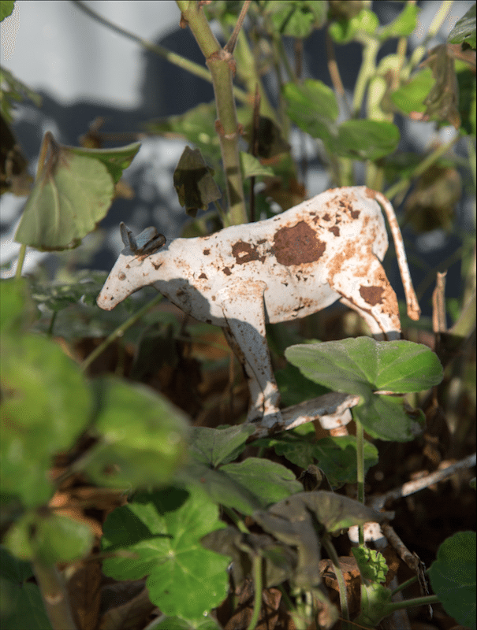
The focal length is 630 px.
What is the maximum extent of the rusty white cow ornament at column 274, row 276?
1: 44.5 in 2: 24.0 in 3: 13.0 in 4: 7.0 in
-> 4
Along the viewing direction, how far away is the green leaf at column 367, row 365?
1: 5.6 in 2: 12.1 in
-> 2
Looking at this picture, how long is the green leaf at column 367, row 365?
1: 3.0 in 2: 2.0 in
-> 1
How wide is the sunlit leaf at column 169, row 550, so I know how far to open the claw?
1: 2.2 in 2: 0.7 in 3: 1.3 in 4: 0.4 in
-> 1
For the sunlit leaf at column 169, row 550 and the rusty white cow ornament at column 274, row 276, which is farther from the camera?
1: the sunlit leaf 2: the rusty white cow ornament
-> 2
